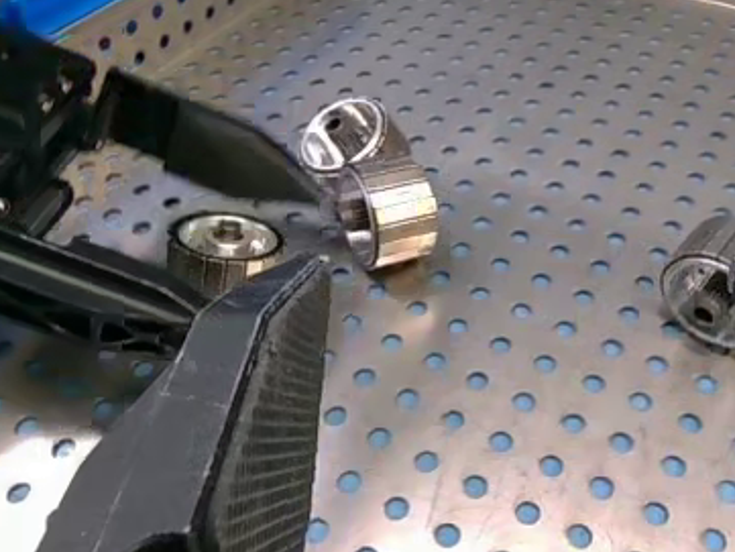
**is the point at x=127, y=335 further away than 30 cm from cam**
no

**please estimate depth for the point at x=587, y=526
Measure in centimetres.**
Close to 20.7 cm.

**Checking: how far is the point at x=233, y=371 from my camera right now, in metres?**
About 0.075 m from the camera.

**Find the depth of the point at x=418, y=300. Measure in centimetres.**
Estimated at 26.1 cm.

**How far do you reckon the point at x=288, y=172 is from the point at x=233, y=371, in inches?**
They're about 7.8 in apart.

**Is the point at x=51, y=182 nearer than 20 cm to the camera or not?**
no

